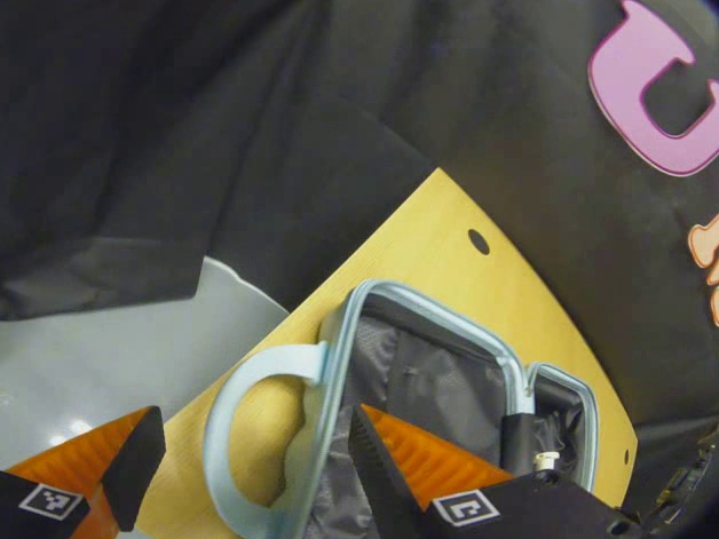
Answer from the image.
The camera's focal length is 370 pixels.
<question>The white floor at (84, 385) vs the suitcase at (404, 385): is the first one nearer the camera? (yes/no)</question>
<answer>No</answer>
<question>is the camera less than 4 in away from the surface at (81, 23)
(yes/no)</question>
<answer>No</answer>
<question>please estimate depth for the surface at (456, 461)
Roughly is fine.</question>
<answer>Depth: 4 in.</answer>
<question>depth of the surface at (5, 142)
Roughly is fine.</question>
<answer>Its depth is about 10 in.</answer>
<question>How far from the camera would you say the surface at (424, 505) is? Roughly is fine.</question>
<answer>Looks like 3 in.</answer>
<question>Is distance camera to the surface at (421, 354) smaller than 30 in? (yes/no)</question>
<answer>Yes</answer>
